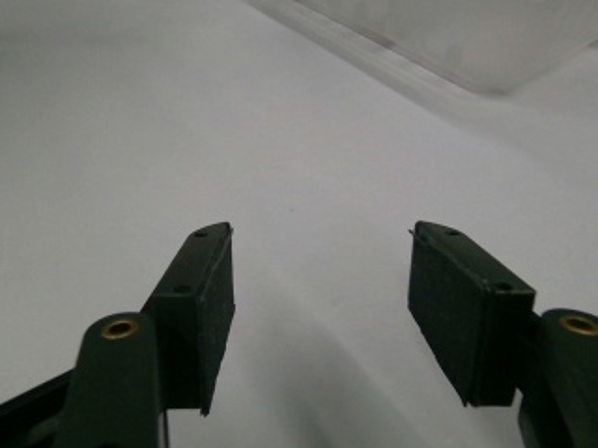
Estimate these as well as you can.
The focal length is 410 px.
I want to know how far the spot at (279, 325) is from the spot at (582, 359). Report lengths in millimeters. ~94 millimeters
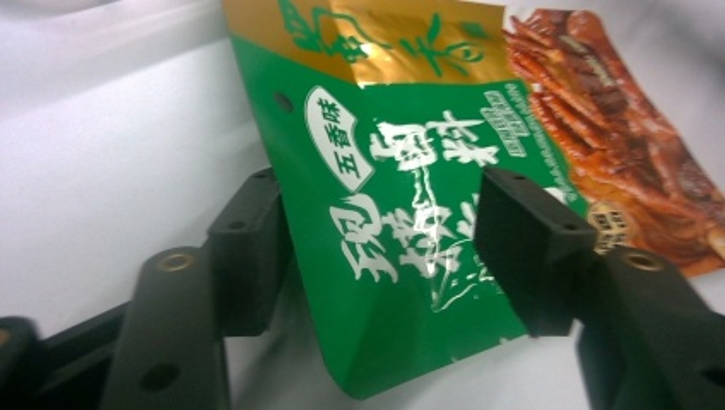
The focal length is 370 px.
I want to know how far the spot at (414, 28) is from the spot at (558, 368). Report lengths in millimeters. ~152 millimeters
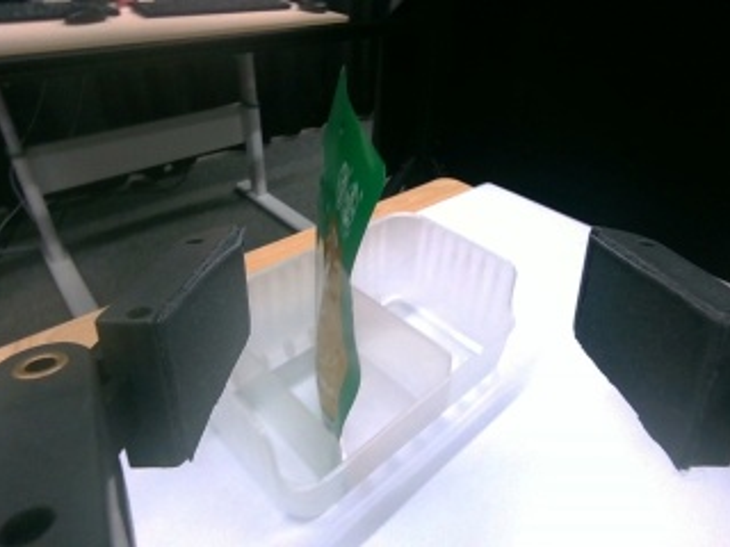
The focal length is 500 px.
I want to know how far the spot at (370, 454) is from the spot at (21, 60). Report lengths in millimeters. ~962 millimeters
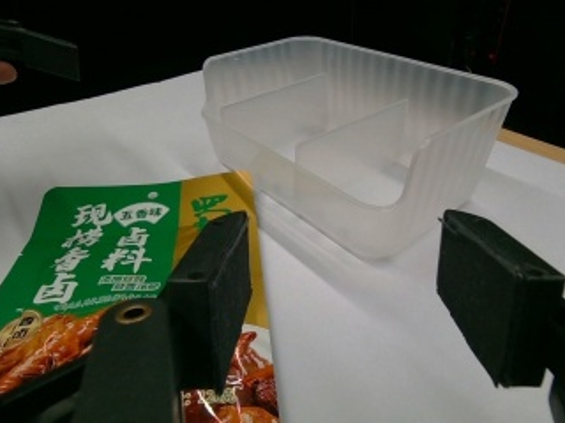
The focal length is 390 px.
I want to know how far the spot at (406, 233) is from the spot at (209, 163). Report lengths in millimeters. ~209 millimeters
